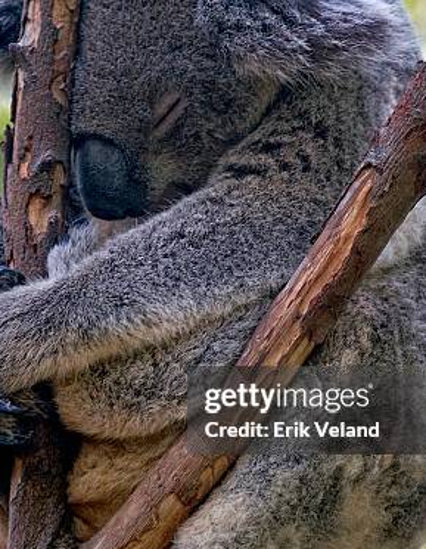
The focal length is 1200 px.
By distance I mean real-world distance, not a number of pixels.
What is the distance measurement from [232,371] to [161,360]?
278mm

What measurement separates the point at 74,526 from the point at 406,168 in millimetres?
1273

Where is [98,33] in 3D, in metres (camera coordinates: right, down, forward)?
(-0.33, -0.68, 3.38)

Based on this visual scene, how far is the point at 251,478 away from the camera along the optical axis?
2.97 metres

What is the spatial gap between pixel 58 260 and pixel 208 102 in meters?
0.64

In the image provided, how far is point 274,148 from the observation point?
3257 mm

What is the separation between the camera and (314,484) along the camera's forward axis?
301cm

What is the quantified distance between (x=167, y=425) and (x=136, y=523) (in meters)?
0.31

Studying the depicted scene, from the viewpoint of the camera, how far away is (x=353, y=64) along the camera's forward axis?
126 inches

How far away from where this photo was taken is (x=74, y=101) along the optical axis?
3338 millimetres

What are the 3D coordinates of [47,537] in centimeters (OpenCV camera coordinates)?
(-40, 63, 288)

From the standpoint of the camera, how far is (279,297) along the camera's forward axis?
273 cm

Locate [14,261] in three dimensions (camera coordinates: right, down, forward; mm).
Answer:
(-527, -33, 3167)

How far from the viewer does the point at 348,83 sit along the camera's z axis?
3308mm

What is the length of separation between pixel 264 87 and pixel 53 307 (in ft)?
3.02

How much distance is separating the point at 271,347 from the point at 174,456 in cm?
36

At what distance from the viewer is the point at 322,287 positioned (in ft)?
8.67

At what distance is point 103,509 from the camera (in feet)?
10.2
